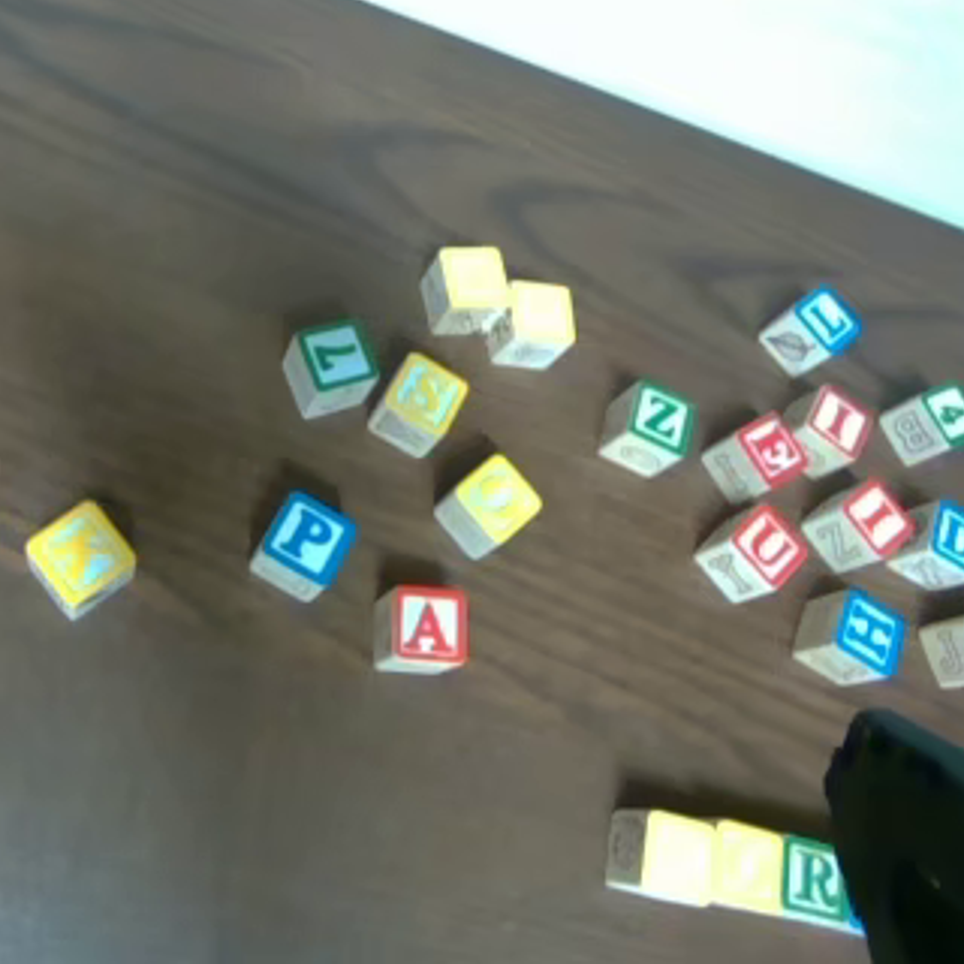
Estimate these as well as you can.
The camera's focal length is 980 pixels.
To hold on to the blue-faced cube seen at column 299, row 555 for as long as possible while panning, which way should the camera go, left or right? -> left
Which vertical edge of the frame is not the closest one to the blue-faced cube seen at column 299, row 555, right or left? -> right
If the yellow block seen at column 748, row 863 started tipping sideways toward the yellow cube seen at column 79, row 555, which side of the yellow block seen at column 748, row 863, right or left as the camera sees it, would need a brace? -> left
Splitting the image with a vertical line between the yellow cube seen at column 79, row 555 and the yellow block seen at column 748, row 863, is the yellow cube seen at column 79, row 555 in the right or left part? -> left
